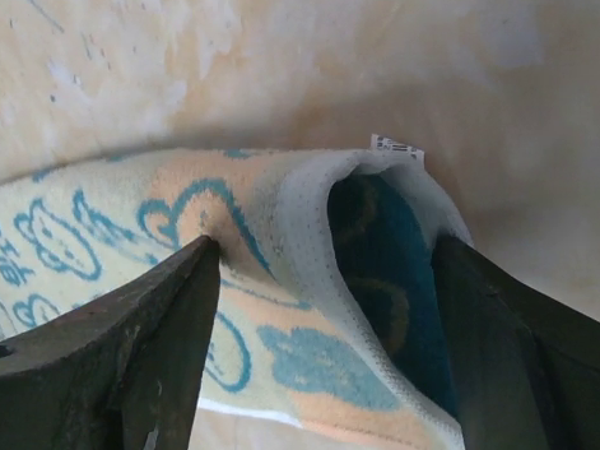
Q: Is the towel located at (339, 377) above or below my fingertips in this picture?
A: below
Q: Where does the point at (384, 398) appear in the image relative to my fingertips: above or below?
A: below
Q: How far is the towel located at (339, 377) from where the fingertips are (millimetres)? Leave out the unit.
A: 51
